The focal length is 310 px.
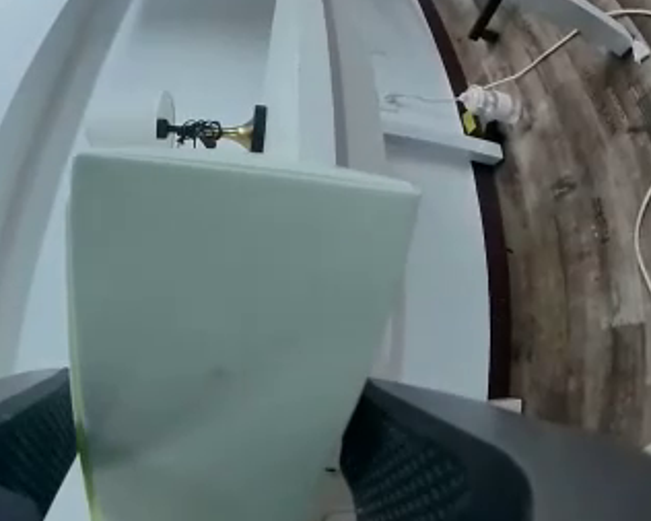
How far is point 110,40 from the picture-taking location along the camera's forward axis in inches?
30.46

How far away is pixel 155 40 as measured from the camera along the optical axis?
32.22 inches

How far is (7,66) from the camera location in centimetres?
52.0

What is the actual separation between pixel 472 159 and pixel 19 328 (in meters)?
1.380

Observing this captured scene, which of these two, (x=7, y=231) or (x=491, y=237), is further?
(x=491, y=237)

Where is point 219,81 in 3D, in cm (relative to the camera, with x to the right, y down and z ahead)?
(-29.9, -56.3, 83.6)

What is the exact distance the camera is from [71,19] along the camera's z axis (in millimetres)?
608

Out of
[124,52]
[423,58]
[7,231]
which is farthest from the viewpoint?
[423,58]

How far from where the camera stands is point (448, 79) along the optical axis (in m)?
1.017

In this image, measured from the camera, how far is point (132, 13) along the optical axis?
82.2 centimetres

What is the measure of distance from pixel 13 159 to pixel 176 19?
2.594 ft

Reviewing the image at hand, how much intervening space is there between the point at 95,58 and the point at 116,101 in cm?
24.1

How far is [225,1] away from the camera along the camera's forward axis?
36.29 inches

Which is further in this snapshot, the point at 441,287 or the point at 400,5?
the point at 400,5

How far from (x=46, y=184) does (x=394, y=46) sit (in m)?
1.253

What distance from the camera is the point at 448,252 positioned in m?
0.849

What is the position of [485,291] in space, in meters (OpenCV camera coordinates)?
(0.425, 0.084, 0.857)
